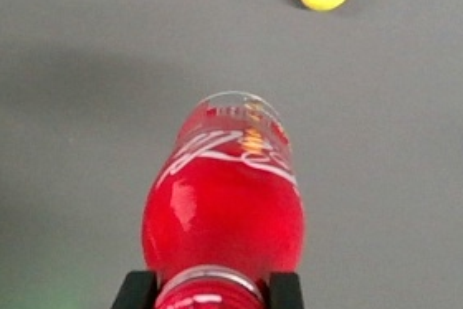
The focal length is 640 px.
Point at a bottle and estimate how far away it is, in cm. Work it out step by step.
Pixel: (224, 209)
Endpoints: (145, 262), (296, 264)
Span in the image = sqrt((296 - 145)^2 + (264 - 262)^2) = 151 px
Actual span ≈ 4.3 cm
Depth = focal length * actual span / span in the image = 640 * 4.3 / 151 = 18.2 cm
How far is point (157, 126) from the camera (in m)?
0.611
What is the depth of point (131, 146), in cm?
61.9
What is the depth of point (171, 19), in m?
0.572
